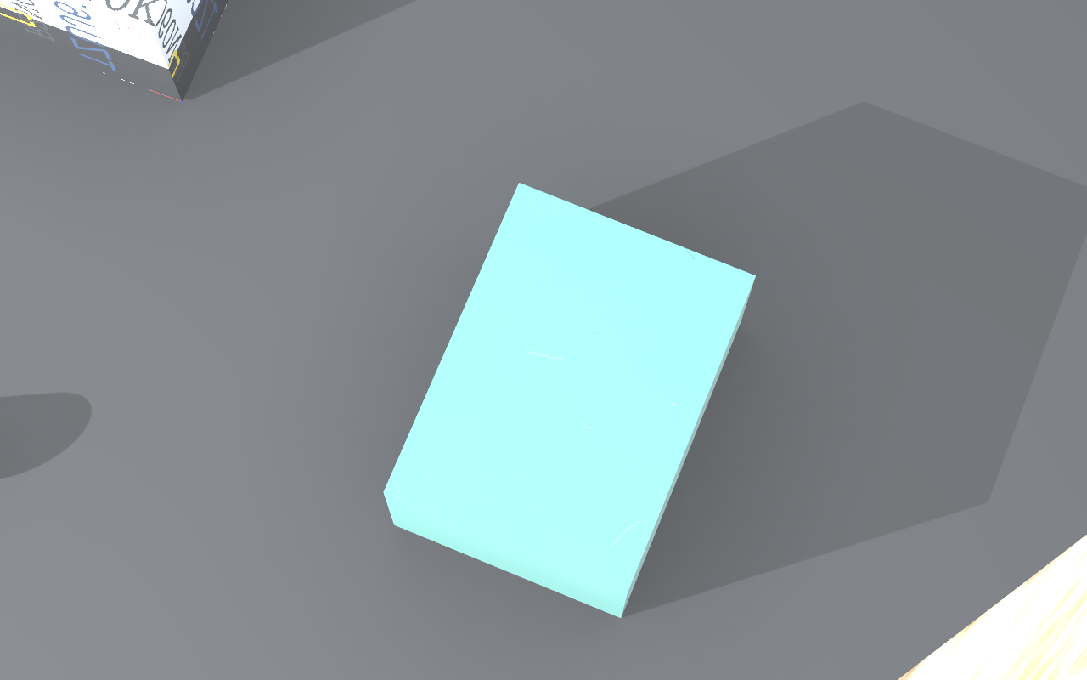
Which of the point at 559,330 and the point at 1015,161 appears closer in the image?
the point at 559,330

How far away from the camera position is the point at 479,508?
418mm

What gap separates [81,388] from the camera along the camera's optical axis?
1.503 feet

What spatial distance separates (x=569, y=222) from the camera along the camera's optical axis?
0.433 meters

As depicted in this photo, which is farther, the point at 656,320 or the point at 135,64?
the point at 135,64

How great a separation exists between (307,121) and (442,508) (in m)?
0.098

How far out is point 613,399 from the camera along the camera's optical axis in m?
0.424

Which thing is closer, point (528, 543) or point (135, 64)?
point (528, 543)

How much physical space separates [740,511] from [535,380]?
56 millimetres

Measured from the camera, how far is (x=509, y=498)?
41.9cm

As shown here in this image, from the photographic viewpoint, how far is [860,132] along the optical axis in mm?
473

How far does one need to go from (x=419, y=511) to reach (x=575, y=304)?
0.048 metres

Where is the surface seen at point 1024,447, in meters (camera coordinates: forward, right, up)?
(0.456, 0.096, -0.021)

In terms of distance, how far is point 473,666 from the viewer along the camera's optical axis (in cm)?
44.4

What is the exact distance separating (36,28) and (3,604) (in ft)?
0.381

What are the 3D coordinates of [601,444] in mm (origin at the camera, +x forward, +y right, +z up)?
(422, 11, -19)

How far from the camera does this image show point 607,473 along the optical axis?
16.55 inches
